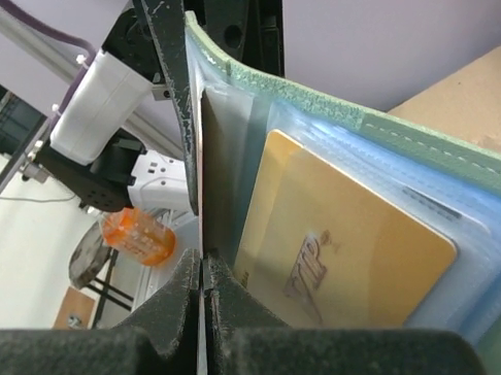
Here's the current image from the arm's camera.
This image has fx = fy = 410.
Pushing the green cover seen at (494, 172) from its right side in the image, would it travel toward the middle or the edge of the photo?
The middle.
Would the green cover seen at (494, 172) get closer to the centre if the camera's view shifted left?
No.
